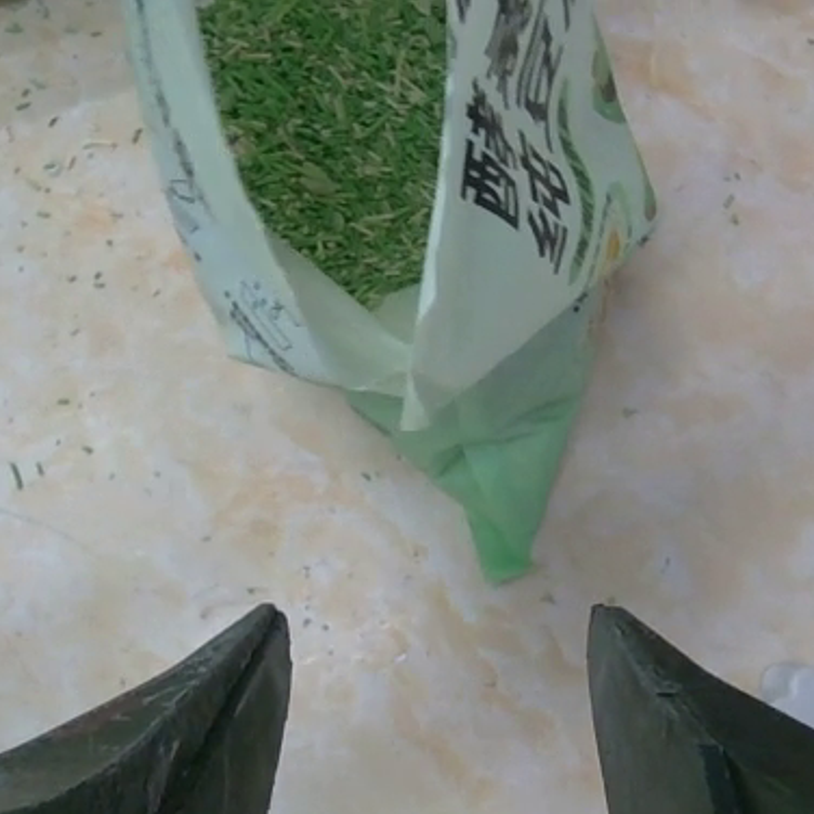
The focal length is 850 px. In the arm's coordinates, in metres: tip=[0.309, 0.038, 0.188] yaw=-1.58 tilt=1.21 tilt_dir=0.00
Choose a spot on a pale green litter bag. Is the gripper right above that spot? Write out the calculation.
Pale green litter bag: at (490, 418)
Where the gripper would land: (450, 734)
Gap right in the picture ≈ 0.014 m
Gap up in the picture ≈ 0.110 m
Picture right, in the arm's axes = (cos(yaw), sin(yaw)) = (cos(-1.58), sin(-1.58)) = (-0.009, -1.000)
Picture up, in the arm's axes = (-sin(yaw), cos(yaw)) = (1.000, -0.009)
Move = gap right × picture right + gap up × picture up = 0.014 × (-0.009, -1.000) + 0.110 × (1.000, -0.009) = (0.110, -0.015) m
Goal = tip + move = (0.309, 0.038) + (0.110, -0.015) = (0.419, 0.023) m
Distance to move = √(0.110² + (-0.015)²) = 0.111 m
Lined up (within 0.02 m)? 0.111 ≥ 0.02, so no
